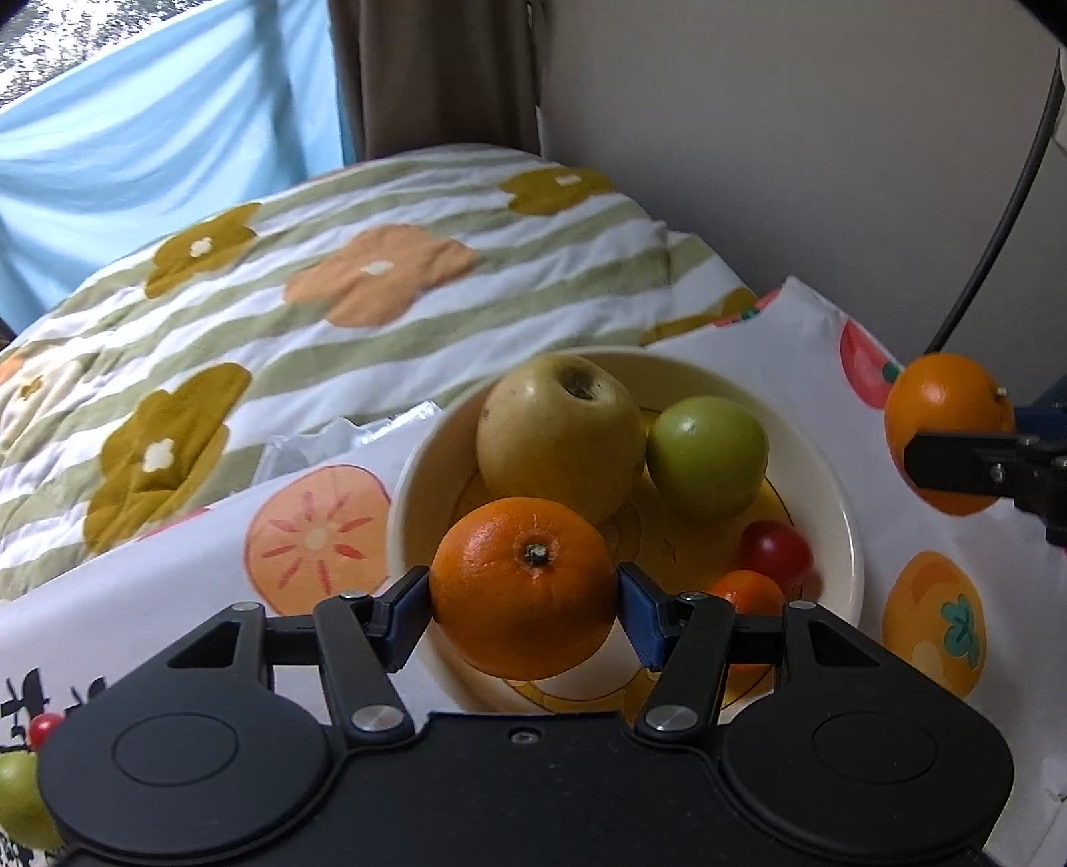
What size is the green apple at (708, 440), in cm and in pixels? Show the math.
True span ≈ 5.3 cm
Endpoints: (705, 520), (710, 396)
Span in the image = √((710 − 705)² + (520 − 396)²) = 124 px
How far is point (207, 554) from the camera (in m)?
0.22
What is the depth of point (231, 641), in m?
0.09
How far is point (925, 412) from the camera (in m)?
0.12
